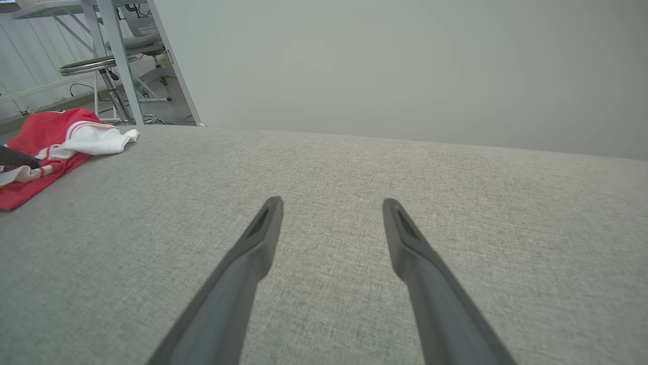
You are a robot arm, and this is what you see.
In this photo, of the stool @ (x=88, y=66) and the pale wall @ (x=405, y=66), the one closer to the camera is the pale wall.
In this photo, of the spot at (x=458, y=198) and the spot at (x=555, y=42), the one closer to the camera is the spot at (x=458, y=198).
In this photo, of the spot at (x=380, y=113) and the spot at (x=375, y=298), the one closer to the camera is the spot at (x=375, y=298).
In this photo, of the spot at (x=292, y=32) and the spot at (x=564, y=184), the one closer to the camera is the spot at (x=564, y=184).
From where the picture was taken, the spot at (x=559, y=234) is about 15.8 centimetres away.
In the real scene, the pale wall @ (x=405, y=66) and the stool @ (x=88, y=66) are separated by 136.2 centimetres, point to point.
